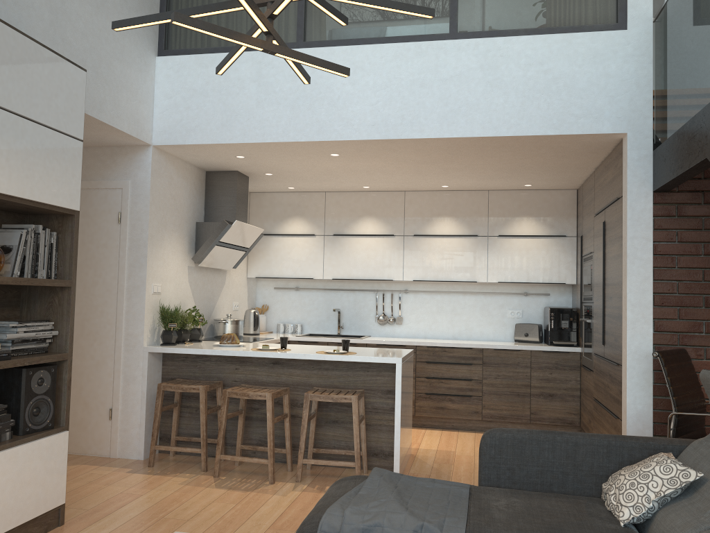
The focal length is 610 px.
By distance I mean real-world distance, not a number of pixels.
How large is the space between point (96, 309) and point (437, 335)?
3.46 meters

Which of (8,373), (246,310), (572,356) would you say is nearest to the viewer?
(8,373)

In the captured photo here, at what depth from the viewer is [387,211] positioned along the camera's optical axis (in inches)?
255

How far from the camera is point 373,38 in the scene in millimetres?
4489

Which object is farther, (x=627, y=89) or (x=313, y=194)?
(x=313, y=194)

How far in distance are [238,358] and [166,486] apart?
1.09m

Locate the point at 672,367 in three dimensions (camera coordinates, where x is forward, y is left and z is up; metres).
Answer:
(3.63, -1.87, -0.60)

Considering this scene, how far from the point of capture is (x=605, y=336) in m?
4.68

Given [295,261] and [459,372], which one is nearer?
[459,372]

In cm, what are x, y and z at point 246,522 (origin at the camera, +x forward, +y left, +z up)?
(340, 60, -142)

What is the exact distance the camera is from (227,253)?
18.9 ft

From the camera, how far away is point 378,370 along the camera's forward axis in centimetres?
454

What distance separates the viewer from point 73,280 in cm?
336

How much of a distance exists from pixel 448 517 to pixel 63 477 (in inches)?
83.7

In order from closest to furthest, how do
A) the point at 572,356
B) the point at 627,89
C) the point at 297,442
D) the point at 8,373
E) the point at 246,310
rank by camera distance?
the point at 8,373 < the point at 627,89 < the point at 297,442 < the point at 572,356 < the point at 246,310

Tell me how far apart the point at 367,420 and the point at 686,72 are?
10.1ft

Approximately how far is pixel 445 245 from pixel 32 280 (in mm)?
4169

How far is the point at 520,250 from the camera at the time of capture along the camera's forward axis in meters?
6.20

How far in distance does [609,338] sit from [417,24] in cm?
269

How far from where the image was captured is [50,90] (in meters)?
3.13

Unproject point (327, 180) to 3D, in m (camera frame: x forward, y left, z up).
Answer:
(6.02, 0.27, 0.84)

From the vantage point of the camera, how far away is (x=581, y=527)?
234 centimetres

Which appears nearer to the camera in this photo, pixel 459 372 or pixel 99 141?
pixel 99 141
